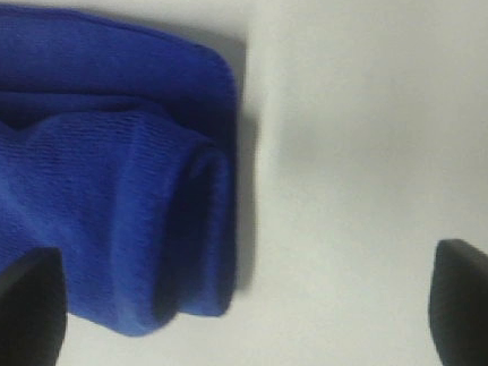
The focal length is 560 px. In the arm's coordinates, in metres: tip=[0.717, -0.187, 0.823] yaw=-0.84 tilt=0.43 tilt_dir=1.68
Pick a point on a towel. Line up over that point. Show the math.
Towel: at (74, 132)
Where the gripper would land: (319, 202)
Offset right in the picture ~ -0.077 m
Offset up in the picture ~ 0.025 m
Picture right, in the arm's axes = (cos(yaw), sin(yaw)) = (cos(-0.84), sin(-0.84)) = (0.667, -0.745)
Picture up, in the arm's axes = (-sin(yaw), cos(yaw)) = (0.745, 0.667)
Move = offset right * picture right + offset up * picture up = -0.077 * (0.667, -0.745) + 0.025 * (0.745, 0.667) = (-0.033, 0.074) m
Goal = tip + move = (0.717, -0.187) + (-0.033, 0.074) = (0.684, -0.113) m
Distance to move = sqrt((-0.033)**2 + 0.074**2) = 0.081 m
Lined up before moving (within 0.02 m)? 0.081 >= 0.02, so no
